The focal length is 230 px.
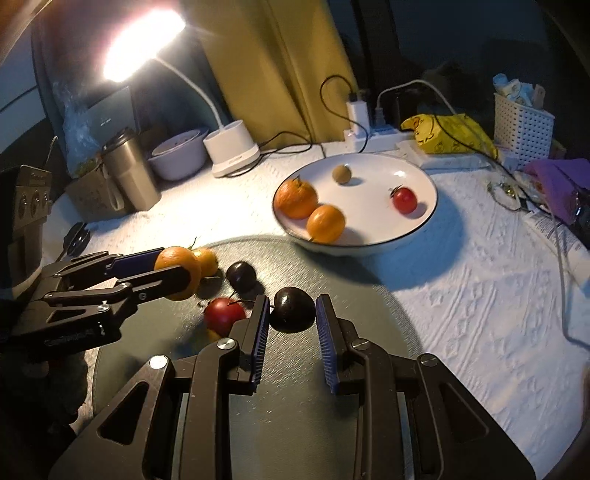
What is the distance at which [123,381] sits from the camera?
141 mm

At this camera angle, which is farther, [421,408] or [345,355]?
[345,355]

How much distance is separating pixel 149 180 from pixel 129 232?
0.355 feet

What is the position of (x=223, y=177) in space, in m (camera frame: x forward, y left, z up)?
(0.408, 0.132, 0.122)

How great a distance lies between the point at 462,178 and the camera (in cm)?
24.1

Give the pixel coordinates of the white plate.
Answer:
(417, 225)

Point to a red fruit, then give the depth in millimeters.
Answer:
(223, 316), 154 millimeters

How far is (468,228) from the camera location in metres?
0.184

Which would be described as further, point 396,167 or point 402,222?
point 396,167

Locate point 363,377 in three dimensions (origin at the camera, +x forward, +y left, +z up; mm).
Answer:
(65, -24, -46)

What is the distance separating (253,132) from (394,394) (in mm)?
490

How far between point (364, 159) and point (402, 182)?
0.064 meters

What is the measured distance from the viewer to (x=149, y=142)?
1.451 feet

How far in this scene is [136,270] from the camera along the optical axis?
0.515ft

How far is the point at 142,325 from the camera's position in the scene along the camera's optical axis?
19.0 cm

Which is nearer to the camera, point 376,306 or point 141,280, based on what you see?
point 141,280

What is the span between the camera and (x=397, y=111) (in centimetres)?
30.7

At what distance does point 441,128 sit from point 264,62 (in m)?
0.304

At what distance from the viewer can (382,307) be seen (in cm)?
15.5

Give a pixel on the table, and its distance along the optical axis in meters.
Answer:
[479,295], 0.133 meters

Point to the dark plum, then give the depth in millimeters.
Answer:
(292, 309), 120 millimeters
